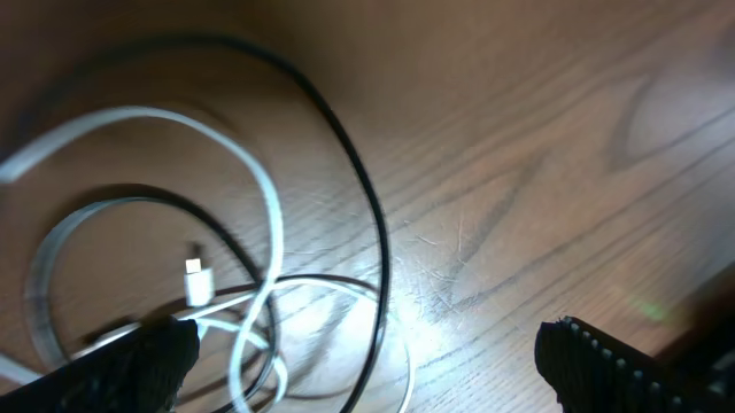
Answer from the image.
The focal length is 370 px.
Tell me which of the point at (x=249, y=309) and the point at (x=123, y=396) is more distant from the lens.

point at (x=249, y=309)

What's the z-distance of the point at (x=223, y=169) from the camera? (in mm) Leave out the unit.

170

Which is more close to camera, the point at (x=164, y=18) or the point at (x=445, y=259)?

point at (x=164, y=18)

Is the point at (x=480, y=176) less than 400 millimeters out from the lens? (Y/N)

Y

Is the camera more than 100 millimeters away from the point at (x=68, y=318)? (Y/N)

Y

